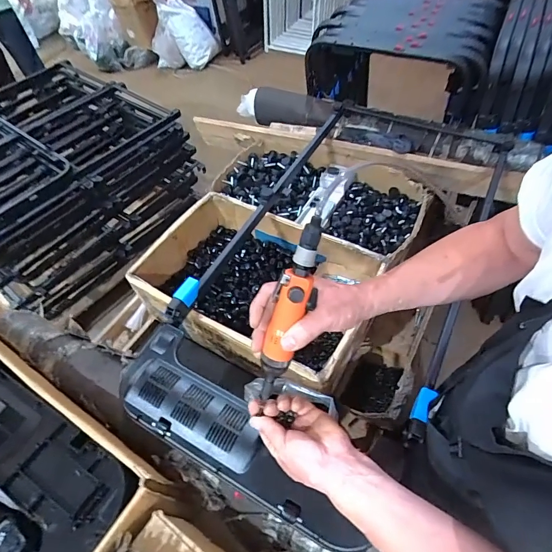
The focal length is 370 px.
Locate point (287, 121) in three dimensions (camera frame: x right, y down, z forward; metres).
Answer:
(0.042, -0.547, 1.308)

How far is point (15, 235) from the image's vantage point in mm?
1464

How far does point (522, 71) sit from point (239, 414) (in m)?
1.056

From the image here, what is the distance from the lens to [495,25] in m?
1.075

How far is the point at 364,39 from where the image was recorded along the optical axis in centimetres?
104.5

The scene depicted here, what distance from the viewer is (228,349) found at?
0.807 metres

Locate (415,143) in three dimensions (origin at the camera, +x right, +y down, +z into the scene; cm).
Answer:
(40.2, -38.2, 106.6)

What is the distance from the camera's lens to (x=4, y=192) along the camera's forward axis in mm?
1800

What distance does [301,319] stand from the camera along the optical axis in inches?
17.41

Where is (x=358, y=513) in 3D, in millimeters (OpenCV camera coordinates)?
(94, 271, 421)

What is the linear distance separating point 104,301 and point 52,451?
1.353 meters

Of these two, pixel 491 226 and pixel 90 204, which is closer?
pixel 491 226

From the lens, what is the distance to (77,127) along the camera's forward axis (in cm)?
225.1

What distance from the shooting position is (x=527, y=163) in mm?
1014

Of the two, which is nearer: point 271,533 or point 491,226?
point 491,226

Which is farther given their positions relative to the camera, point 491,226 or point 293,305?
point 491,226

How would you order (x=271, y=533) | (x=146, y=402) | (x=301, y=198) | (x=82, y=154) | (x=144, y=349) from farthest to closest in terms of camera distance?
1. (x=82, y=154)
2. (x=301, y=198)
3. (x=144, y=349)
4. (x=146, y=402)
5. (x=271, y=533)

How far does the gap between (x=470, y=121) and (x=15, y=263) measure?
1.726 metres

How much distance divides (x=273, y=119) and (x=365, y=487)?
1236 millimetres

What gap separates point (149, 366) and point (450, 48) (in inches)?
44.03

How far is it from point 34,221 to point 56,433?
1208mm

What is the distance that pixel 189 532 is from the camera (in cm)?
57.8

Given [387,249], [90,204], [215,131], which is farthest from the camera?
[90,204]
